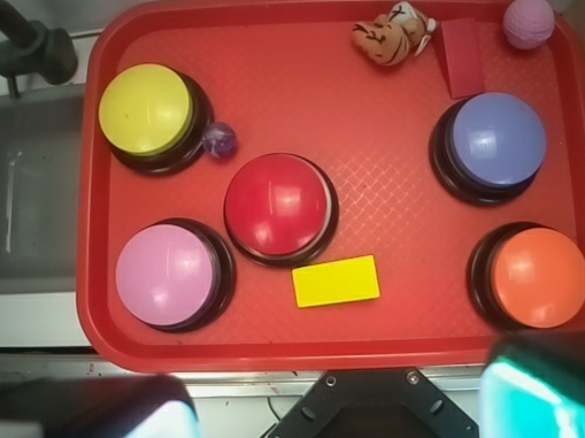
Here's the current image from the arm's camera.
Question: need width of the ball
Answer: 26 mm

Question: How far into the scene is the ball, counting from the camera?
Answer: 276 mm

